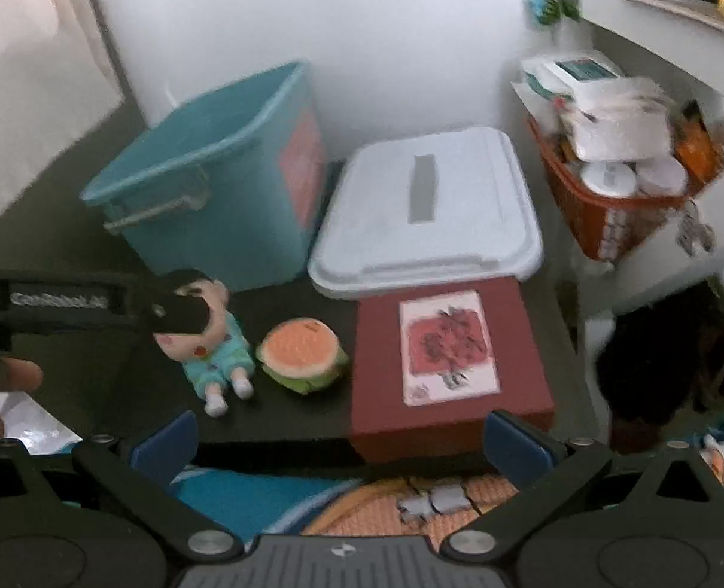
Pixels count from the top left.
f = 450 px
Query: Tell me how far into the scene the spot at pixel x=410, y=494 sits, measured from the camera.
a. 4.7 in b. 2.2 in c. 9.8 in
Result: c.
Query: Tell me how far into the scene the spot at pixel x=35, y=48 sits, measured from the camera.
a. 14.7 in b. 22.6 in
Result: a.
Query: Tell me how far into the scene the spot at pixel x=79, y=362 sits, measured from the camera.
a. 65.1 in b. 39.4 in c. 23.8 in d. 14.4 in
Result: d.
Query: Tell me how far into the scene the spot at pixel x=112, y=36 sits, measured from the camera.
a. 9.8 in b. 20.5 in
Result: b.
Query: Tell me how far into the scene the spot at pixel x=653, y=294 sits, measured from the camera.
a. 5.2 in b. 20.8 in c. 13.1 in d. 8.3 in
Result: c.
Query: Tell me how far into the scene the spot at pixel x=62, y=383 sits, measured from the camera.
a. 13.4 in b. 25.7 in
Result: a.
